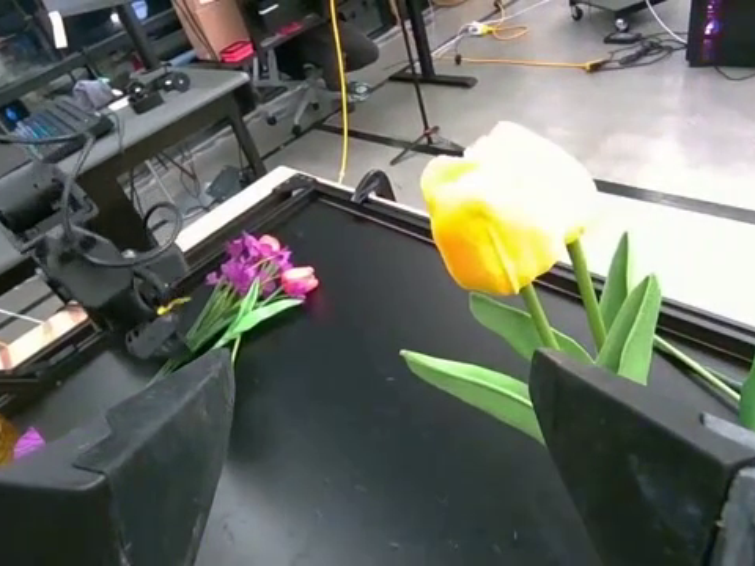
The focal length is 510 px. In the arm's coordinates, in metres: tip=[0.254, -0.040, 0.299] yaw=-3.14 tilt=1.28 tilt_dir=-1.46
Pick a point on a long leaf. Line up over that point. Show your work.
Long leaf: at (480, 385)
Spot straight below the gripper: below the picture
Error right in the picture ≈ 0.016 m
Error up in the picture ≈ 0.038 m
Picture right, in the arm's axes = (cos(yaw), sin(yaw)) = (cos(-3.14), sin(-3.14)) = (-1.000, -0.002)
Picture up, in the arm's axes = (-sin(yaw), cos(yaw)) = (0.002, -1.000)
Move = error right × picture right + error up × picture up = 0.016 × (-1.000, -0.002) + 0.038 × (0.002, -1.000) = (-0.016, -0.038) m
Goal = tip + move = (0.254, -0.040) + (-0.016, -0.038) = (0.238, -0.078) m
Distance to move = √((-0.016)² + (-0.038)²) = 0.041 m
Lined up to begin with (within 0.02 m)? 0.041 ≥ 0.02, so no
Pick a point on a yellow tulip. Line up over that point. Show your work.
Yellow tulip: at (504, 194)
Spot straight below the gripper: below the picture
Error right in the picture ≈ 0.035 m
Error up in the picture ≈ 0.042 m
Picture right, in the arm's axes = (cos(yaw), sin(yaw)) = (cos(-3.14), sin(-3.14)) = (-1.000, -0.002)
Picture up, in the arm's axes = (-sin(yaw), cos(yaw)) = (0.002, -1.000)
Move = error right × picture right + error up × picture up = 0.035 × (-1.000, -0.002) + 0.042 × (0.002, -1.000) = (-0.035, -0.042) m
Goal = tip + move = (0.254, -0.040) + (-0.035, -0.042) = (0.219, -0.082) m
Distance to move = √((-0.035)² + (-0.042)²) = 0.055 m
Lined up to begin with (within 0.02 m)? 0.055 ≥ 0.02, so no
